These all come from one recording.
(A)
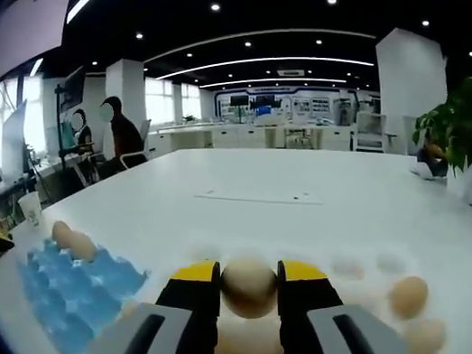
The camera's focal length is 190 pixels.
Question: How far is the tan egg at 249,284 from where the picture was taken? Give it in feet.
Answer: 0.3

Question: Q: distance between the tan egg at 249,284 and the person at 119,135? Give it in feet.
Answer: 6.7

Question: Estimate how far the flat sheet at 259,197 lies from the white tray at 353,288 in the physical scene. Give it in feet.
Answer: 1.0

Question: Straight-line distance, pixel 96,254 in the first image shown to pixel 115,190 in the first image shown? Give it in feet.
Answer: 1.2

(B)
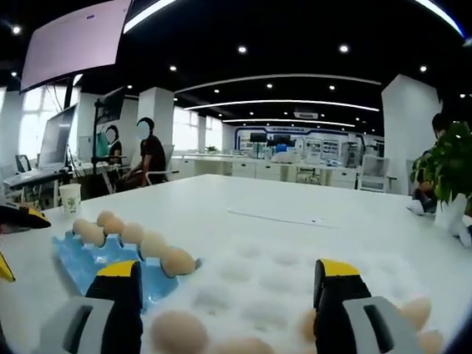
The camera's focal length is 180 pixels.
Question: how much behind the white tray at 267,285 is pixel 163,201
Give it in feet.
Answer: 1.3

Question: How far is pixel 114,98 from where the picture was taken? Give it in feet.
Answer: 4.3

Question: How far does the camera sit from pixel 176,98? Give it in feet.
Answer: 16.5

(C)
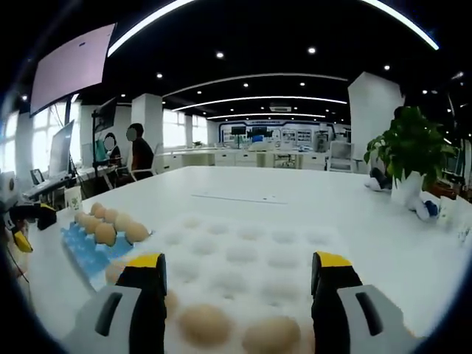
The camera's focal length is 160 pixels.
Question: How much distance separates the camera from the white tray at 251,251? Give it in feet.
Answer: 0.6

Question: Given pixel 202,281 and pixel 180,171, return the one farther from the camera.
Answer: pixel 180,171

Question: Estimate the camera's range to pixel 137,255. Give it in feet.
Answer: 0.5

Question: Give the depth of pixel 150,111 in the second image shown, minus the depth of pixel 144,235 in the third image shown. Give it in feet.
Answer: 11.9

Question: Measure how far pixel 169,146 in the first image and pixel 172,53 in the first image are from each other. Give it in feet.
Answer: 9.1

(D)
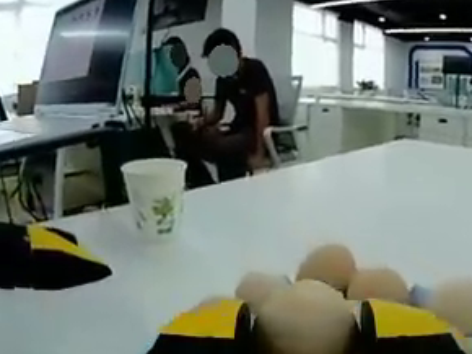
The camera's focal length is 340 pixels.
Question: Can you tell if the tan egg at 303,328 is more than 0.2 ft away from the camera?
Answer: Yes.

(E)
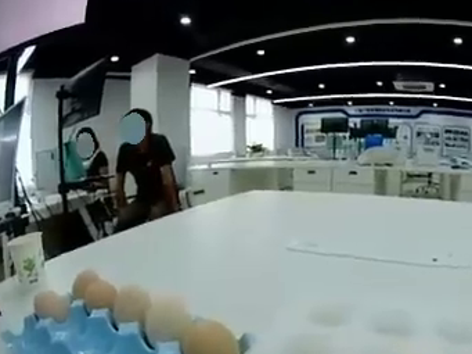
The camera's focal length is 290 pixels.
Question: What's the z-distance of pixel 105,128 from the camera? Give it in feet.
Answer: 15.9

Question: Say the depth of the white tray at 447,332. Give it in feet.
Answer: 0.5

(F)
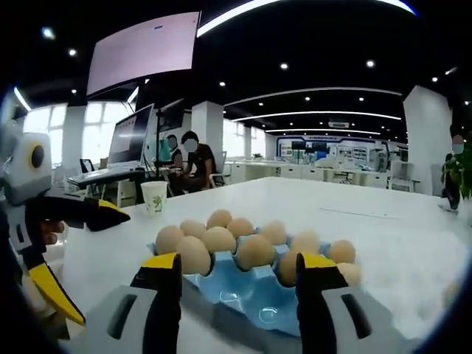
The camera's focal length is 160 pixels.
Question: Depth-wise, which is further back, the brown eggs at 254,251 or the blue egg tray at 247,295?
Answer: brown eggs

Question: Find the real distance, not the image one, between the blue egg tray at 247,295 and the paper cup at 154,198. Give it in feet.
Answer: 1.0

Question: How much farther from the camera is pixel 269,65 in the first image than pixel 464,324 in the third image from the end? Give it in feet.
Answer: 16.0

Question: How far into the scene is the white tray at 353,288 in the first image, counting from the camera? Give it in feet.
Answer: 0.4

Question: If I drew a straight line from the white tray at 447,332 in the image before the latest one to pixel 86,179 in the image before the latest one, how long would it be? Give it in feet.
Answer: 6.3

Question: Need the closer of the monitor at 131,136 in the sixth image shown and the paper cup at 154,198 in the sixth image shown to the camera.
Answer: paper cup

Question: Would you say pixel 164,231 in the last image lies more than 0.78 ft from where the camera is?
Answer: No.

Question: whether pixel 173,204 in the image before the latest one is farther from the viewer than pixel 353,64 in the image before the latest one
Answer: No.

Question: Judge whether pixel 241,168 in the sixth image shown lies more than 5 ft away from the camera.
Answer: Yes.

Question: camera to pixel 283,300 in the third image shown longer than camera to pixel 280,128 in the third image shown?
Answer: No.

